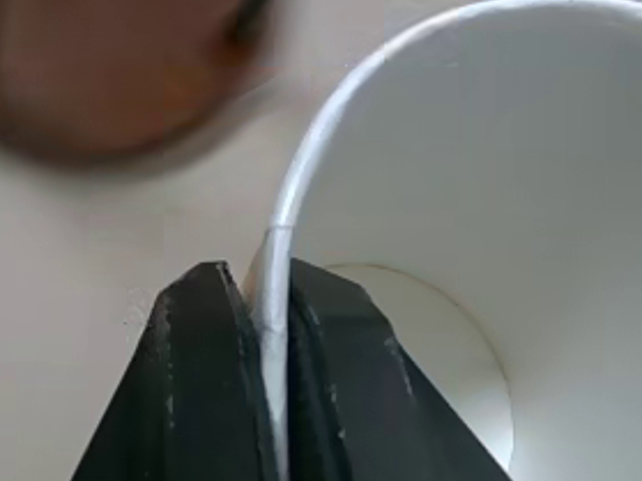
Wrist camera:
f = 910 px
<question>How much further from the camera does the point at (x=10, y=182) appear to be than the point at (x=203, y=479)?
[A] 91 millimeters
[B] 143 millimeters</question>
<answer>B</answer>
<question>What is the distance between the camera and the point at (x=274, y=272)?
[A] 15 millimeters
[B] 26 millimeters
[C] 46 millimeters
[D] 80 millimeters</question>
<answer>D</answer>
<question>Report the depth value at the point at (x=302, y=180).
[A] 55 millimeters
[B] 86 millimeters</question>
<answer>B</answer>
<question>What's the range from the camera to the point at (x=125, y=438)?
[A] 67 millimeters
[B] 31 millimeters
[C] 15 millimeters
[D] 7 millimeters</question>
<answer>A</answer>
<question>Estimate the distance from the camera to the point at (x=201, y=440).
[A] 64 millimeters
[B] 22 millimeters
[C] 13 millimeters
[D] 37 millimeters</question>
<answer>A</answer>
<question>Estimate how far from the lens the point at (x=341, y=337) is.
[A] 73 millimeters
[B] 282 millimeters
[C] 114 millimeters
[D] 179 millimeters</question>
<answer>A</answer>
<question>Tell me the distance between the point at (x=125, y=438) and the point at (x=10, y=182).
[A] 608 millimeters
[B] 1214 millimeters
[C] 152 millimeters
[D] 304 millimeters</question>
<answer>C</answer>
